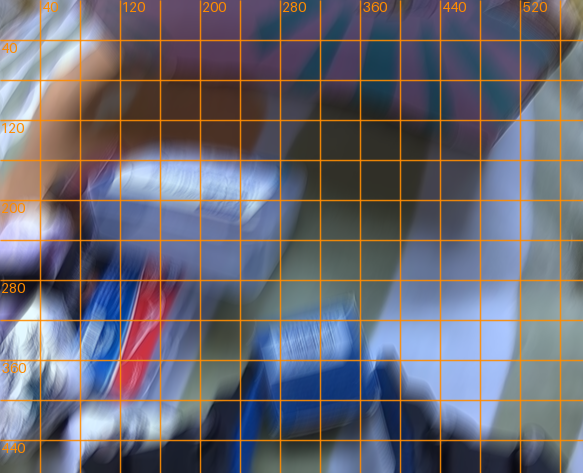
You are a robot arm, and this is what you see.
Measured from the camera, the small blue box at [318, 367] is 9.7 cm away.
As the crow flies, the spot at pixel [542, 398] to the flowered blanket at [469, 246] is 9.0 cm.
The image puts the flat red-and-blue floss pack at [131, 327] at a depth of 11.4 cm.
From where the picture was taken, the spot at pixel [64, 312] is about 12.4 cm away.
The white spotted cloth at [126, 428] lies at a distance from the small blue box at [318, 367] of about 7.6 cm.
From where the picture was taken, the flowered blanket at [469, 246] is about 13.7 cm away.
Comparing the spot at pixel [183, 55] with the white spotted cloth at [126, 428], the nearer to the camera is the white spotted cloth at [126, 428].
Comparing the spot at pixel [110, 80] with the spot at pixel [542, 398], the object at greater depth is the spot at pixel [110, 80].
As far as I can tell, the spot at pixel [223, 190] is 11.1 cm from the camera.
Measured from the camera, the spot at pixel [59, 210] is 16.5 cm away.
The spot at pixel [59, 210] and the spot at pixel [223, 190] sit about 14.2 cm from each other.
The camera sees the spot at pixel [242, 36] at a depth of 15.7 cm.
